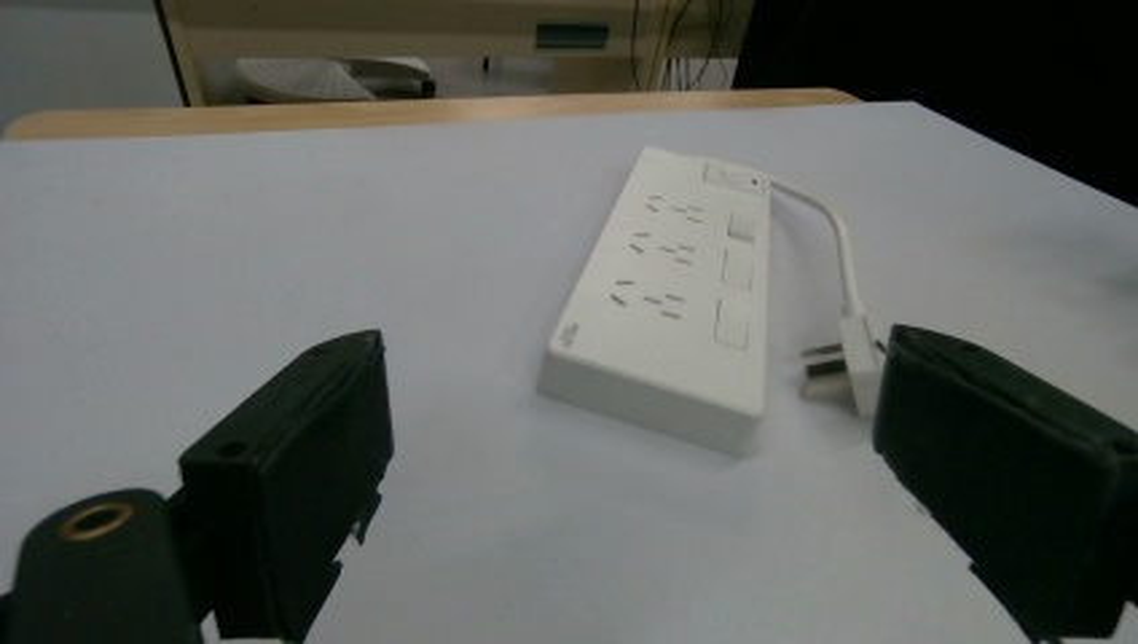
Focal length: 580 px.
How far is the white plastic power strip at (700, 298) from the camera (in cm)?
25.7
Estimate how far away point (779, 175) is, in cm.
44.1
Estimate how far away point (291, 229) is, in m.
0.297
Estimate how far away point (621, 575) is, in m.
0.184
